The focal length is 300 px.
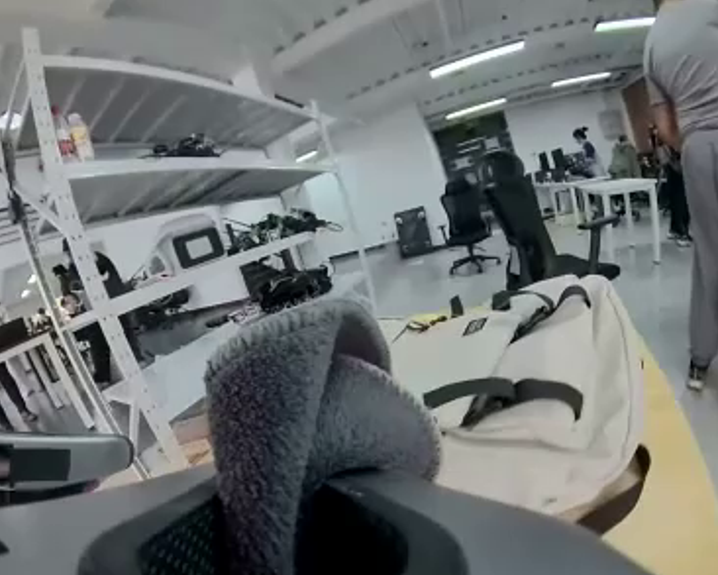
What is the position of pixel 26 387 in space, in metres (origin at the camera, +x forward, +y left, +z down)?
(2.352, 4.578, 1.368)

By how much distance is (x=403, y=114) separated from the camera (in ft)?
17.06

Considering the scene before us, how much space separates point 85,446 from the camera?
11.1 cm

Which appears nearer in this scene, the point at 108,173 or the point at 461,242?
the point at 108,173

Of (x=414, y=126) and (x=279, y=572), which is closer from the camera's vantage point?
(x=279, y=572)

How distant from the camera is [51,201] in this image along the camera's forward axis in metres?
0.62

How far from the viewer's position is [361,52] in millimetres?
3122

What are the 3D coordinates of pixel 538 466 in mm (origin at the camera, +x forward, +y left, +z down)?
(197, -143, 129)

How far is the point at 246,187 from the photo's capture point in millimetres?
1762

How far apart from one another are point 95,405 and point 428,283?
11.779ft

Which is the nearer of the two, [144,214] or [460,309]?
[460,309]

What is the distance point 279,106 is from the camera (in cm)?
171.6

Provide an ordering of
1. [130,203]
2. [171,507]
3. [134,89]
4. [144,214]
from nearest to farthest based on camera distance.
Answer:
[171,507] → [134,89] → [130,203] → [144,214]

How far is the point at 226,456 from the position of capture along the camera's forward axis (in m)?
0.06

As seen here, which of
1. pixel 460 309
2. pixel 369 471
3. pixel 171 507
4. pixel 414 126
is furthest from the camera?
pixel 414 126

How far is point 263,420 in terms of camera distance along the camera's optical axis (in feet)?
0.21

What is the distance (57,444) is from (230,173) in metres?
1.46

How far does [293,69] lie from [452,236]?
9.265 ft

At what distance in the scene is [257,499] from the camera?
6.2 centimetres

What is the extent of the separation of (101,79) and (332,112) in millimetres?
4329

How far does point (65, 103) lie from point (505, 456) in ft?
5.17

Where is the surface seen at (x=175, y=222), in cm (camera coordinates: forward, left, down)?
(109.6, 76.6, -29.5)

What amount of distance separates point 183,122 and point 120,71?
2.190ft
